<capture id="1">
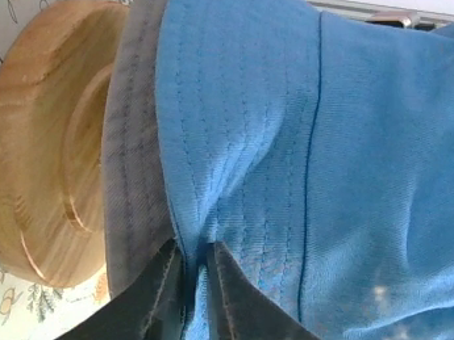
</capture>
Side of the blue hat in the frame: right.
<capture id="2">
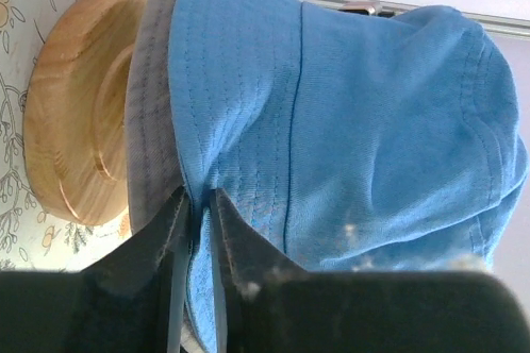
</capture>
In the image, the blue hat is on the right.
